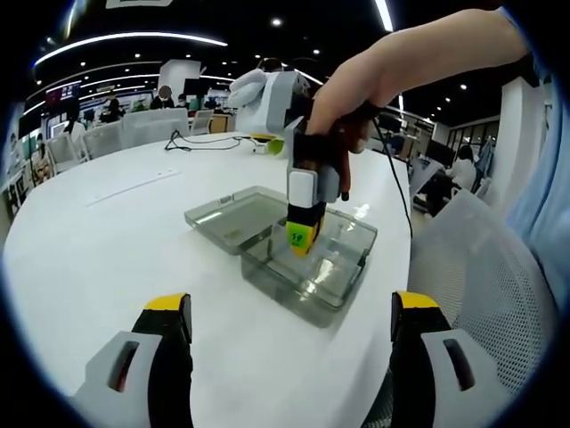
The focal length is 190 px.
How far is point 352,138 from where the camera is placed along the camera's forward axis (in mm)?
161

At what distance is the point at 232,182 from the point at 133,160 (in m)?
0.48

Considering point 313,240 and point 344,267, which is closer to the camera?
point 313,240

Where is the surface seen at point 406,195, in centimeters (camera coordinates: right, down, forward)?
(42.6, -6.3, 58.9)

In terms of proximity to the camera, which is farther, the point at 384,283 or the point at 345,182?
the point at 384,283

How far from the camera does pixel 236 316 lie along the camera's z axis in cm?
15.8

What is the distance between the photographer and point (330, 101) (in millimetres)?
122

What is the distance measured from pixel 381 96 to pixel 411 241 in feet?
1.04

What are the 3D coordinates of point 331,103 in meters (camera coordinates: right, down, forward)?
(0.032, -0.082, 0.122)

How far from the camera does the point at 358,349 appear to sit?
0.14 metres

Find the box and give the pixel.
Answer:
[294, 299]

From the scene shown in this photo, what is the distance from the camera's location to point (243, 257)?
179 mm

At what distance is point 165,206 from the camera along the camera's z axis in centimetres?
29.9

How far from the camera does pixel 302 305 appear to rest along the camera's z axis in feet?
0.60

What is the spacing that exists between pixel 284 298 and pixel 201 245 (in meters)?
0.13

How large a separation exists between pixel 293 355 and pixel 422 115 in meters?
6.37

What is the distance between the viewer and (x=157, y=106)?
252.4cm

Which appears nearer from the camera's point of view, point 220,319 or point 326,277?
point 220,319
